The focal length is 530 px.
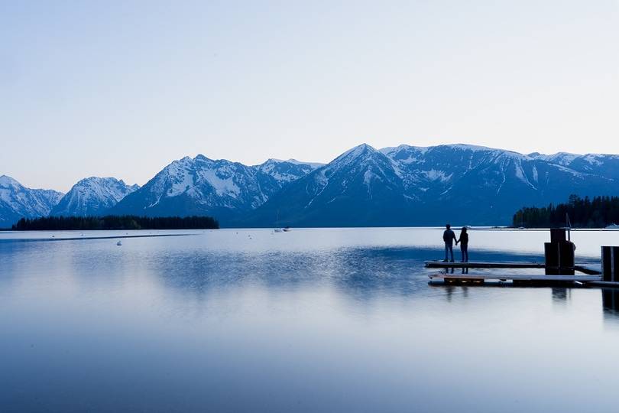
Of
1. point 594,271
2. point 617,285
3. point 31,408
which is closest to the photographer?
point 31,408

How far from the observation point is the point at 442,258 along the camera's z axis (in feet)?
222

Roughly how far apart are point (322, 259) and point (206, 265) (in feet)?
51.4

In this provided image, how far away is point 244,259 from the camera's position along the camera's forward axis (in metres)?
64.2

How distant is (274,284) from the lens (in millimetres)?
36406

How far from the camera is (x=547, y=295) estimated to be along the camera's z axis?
30906mm

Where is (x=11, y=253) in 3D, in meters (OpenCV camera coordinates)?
(-44.55, 7.03, 79.44)

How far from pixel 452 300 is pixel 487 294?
436cm

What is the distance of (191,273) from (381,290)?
61.9 ft

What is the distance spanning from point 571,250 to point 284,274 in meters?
23.2

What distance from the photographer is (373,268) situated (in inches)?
1960

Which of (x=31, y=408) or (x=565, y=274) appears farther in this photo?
(x=565, y=274)

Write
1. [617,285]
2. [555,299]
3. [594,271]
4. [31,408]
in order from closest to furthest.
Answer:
[31,408], [555,299], [617,285], [594,271]

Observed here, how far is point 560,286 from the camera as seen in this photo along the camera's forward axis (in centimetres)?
3575

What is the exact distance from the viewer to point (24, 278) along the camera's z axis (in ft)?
136

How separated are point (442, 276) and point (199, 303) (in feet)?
58.8

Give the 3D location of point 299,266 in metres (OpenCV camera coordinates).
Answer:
(-1.02, 5.92, 52.38)

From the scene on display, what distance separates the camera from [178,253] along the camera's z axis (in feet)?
254

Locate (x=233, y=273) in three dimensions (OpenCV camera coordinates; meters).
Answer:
(-6.41, 5.64, 44.75)

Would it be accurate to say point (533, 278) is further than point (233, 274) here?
No

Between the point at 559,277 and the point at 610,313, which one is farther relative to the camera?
the point at 559,277

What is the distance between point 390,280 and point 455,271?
37.6 ft

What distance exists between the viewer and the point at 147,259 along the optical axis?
63875mm
